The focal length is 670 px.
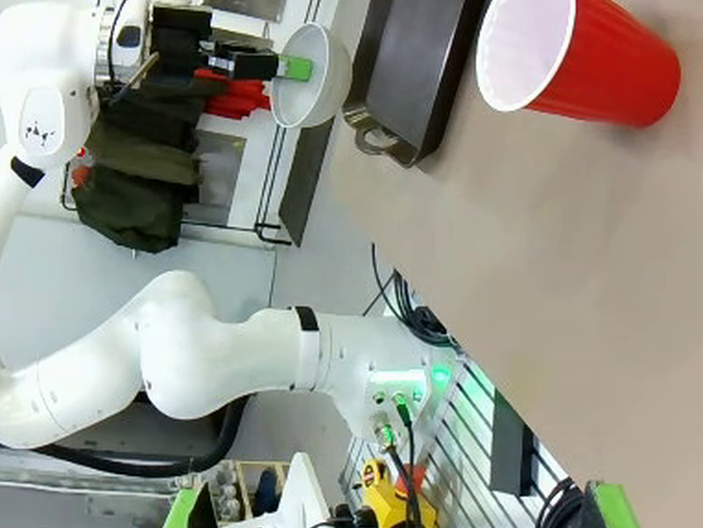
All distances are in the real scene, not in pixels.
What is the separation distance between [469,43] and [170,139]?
9.676ft

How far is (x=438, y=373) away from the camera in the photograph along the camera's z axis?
892 mm

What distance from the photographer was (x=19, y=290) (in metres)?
3.871

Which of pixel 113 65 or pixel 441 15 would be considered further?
pixel 441 15

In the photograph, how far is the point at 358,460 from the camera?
1.108 m

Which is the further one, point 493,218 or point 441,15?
point 441,15

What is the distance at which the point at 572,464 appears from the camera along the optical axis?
43.5 cm

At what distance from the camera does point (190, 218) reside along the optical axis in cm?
390.0

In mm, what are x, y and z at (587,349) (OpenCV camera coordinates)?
(164, 59, 443)

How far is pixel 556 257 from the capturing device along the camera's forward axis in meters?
0.490

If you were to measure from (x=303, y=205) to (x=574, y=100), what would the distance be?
373.1 cm

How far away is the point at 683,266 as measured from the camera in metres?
0.372

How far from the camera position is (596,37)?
0.337 metres

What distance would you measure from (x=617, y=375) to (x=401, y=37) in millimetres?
550

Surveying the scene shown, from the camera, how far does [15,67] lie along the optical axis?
614 millimetres

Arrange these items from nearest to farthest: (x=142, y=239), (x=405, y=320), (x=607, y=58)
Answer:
(x=607, y=58) → (x=405, y=320) → (x=142, y=239)

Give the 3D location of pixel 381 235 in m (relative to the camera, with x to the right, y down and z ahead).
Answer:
(0.035, -0.034, 0.796)

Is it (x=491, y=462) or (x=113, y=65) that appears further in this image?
(x=491, y=462)

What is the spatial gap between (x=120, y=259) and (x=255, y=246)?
835 mm

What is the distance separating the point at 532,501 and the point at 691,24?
1.697ft

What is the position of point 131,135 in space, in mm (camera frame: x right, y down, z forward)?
(-1124, -664, 3273)

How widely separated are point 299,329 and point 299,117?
307mm

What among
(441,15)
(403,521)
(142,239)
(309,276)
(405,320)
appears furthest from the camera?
(309,276)
